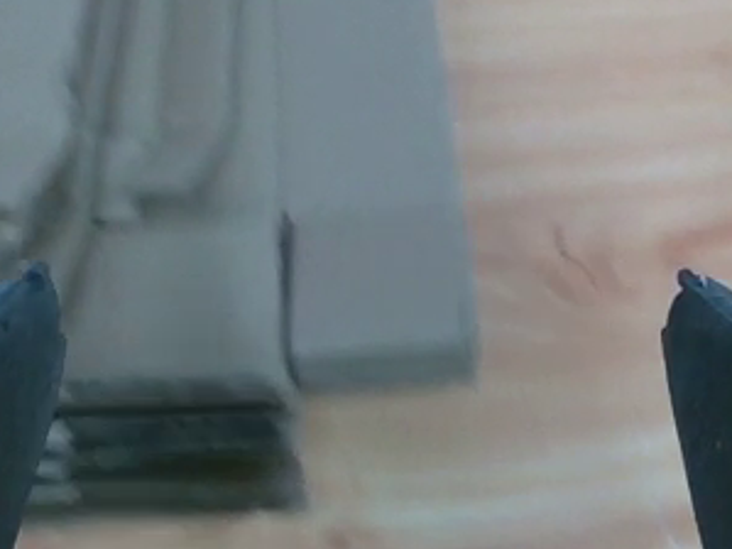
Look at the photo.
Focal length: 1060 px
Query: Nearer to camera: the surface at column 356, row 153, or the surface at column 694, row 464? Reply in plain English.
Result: The surface at column 694, row 464 is closest.
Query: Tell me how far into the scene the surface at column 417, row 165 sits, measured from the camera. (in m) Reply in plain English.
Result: Roughly 0.357 metres from the viewpoint.
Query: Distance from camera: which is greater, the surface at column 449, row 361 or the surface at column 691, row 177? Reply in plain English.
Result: The farther one is the surface at column 691, row 177.
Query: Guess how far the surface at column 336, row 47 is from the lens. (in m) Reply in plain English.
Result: Roughly 0.374 metres.
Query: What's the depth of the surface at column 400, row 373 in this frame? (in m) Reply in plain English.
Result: 0.332 metres.
